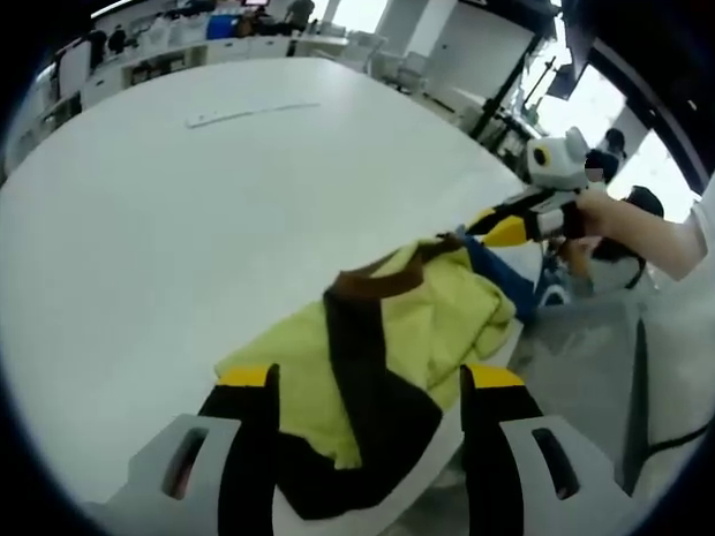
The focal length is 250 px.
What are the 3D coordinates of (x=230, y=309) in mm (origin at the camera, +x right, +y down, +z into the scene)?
(-105, 34, 180)

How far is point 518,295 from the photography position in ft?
0.935

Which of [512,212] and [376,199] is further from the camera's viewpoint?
[376,199]

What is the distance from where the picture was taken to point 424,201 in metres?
0.341

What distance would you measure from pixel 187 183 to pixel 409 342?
303 mm

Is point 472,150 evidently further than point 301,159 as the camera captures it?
Yes

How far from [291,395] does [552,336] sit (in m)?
0.314

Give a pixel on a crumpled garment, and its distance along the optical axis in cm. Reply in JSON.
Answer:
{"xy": [382, 339], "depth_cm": 18.7}

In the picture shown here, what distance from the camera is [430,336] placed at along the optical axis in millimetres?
188

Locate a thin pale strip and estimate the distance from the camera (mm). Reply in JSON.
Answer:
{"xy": [251, 110], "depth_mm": 370}

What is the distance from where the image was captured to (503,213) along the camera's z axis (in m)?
0.254

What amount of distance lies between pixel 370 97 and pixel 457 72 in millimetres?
4381

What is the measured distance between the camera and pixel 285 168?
0.294 m

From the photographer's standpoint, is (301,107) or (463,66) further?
(463,66)

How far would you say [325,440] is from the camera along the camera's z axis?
0.132 m

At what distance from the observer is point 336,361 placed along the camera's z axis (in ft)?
0.562

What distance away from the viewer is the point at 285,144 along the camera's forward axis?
32.6 cm

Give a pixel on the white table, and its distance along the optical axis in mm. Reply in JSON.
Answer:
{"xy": [164, 213], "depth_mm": 203}

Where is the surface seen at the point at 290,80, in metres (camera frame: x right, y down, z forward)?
(-0.201, -0.533, 0.528)

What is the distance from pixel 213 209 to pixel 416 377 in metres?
0.253
